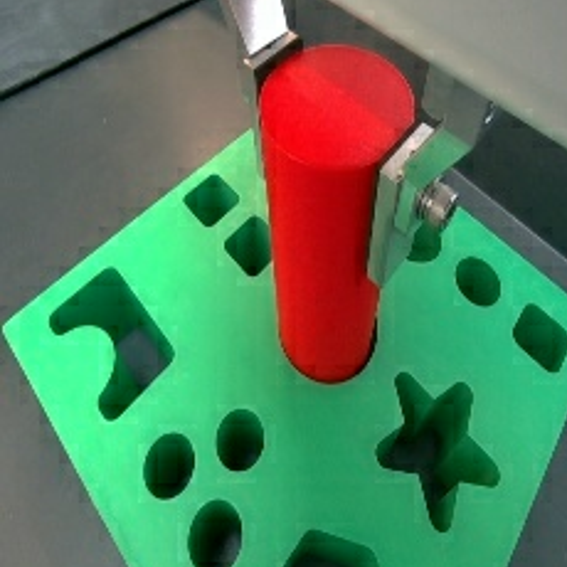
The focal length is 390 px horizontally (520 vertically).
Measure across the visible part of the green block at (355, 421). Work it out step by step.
True span ~ 25.9 cm
Opposite edges: (28, 306), (538, 485)
Span in pixels = sqrt((538 - 28)**2 + (485 - 306)**2) = 541 px
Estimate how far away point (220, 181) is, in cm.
25.0
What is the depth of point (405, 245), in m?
0.135
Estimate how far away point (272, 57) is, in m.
0.130
